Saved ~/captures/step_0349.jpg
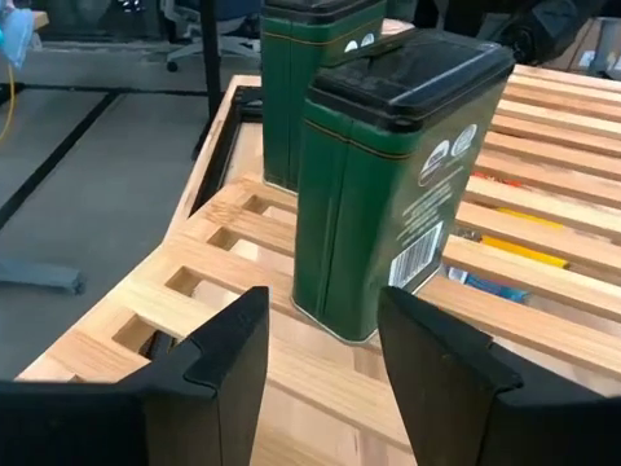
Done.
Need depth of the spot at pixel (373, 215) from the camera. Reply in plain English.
Somewhere near 11.1 cm.

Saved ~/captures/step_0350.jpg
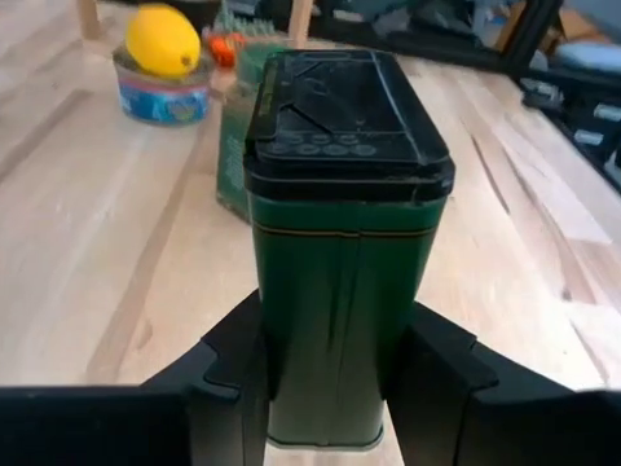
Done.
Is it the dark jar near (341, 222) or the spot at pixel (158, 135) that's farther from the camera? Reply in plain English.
The spot at pixel (158, 135), I'd say.

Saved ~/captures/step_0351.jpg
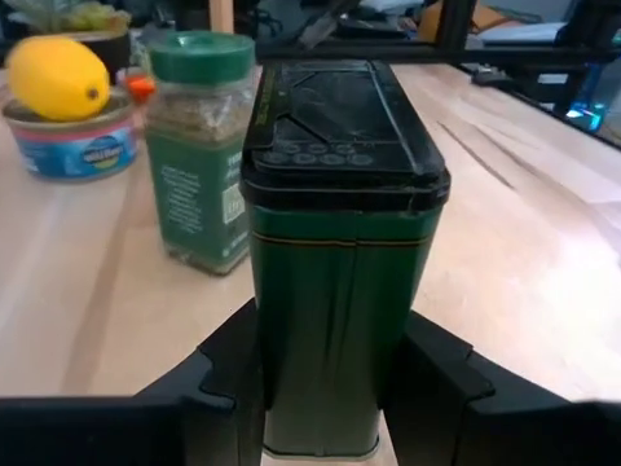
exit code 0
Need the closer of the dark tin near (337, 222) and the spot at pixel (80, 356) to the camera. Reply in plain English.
The dark tin near (337, 222) is closer.

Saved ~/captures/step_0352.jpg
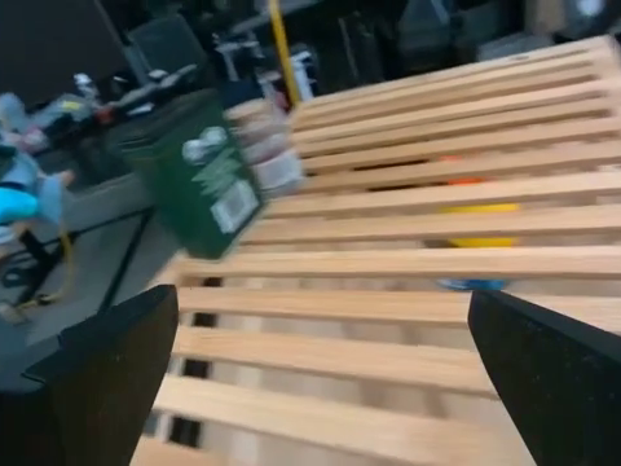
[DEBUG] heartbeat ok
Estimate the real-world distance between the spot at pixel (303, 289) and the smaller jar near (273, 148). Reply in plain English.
roughly 10.9 cm

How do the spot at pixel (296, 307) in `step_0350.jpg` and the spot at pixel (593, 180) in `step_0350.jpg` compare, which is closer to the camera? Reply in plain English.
The spot at pixel (296, 307) in `step_0350.jpg` is nearer the lens.

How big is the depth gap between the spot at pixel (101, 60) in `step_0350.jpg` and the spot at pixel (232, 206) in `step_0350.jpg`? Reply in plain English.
That's about 13.8 cm.

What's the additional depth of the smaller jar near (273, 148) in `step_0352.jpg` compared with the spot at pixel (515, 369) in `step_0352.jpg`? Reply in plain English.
The smaller jar near (273, 148) in `step_0352.jpg` is farther by 17.5 cm.

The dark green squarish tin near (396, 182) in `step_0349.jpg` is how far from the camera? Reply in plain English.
That's 10.3 cm.

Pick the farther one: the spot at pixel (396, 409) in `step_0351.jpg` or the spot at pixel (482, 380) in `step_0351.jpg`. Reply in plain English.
The spot at pixel (396, 409) in `step_0351.jpg`, I'd say.

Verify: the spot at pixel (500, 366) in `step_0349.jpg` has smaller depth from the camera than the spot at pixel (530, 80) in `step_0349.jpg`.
yep

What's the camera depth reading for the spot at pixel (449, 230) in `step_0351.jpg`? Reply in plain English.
26.1 cm, roughly.

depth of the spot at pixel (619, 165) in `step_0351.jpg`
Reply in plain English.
Depth: 35.9 cm.

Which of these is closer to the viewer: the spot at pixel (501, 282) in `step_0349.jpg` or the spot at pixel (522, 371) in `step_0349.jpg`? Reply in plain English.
The spot at pixel (522, 371) in `step_0349.jpg` sits closer.

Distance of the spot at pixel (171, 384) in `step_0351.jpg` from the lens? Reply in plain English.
The depth is 5.8 cm.

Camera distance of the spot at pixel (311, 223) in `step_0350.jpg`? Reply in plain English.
The camera is 6.4 cm from the spot at pixel (311, 223) in `step_0350.jpg`.

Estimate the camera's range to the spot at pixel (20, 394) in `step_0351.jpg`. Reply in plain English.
It's roughly 14.6 cm from the lens.

